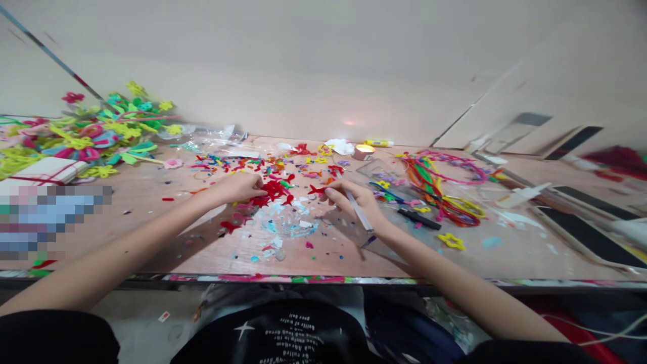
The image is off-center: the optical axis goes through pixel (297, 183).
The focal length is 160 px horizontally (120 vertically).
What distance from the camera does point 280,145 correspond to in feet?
1.601

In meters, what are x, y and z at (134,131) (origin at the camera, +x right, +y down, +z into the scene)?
(-0.427, -0.182, 0.422)

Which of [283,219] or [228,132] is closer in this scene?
[283,219]

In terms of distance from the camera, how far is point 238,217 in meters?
0.309

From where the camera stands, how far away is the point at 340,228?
310mm

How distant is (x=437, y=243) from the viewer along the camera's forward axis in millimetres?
300

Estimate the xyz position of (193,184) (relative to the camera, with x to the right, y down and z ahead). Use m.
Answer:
(-0.246, 0.001, 0.381)

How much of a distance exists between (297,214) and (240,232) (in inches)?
4.46

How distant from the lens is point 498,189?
0.461 meters

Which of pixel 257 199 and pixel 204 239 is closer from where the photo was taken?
pixel 204 239

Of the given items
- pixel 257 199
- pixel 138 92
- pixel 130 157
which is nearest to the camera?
pixel 257 199

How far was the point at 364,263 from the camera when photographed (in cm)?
25.9

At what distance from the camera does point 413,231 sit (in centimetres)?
31.9

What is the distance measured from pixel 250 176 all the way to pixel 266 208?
0.318ft

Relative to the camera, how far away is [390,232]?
0.717ft

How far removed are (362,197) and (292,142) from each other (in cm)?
47.2

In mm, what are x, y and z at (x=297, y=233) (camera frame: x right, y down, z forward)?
(-1, 119, 293)

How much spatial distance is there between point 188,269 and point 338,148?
1.802 ft

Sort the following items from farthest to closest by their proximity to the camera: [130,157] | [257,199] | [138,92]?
[138,92], [130,157], [257,199]

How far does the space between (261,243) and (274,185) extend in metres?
0.167

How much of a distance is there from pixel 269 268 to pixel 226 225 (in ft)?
0.400

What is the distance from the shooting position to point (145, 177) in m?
0.384

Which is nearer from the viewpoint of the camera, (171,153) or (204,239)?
(204,239)
